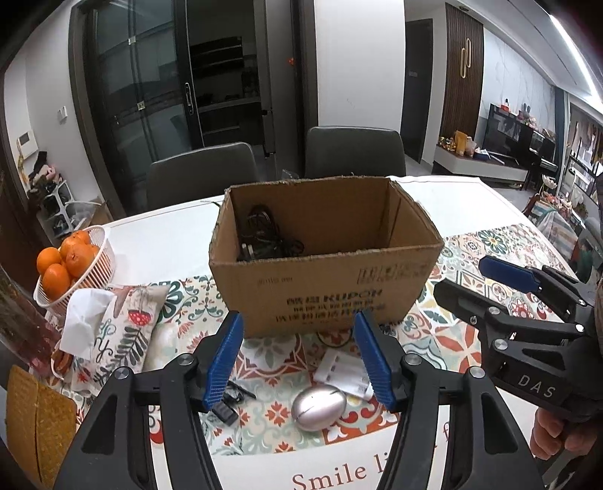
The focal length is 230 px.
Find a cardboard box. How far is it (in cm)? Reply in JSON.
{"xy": [325, 290], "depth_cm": 22.4}
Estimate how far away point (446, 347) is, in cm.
26.3
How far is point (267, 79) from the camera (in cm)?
117.3
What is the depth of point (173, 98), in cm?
101.0
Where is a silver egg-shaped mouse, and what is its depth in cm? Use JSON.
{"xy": [319, 405], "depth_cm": 20.6}
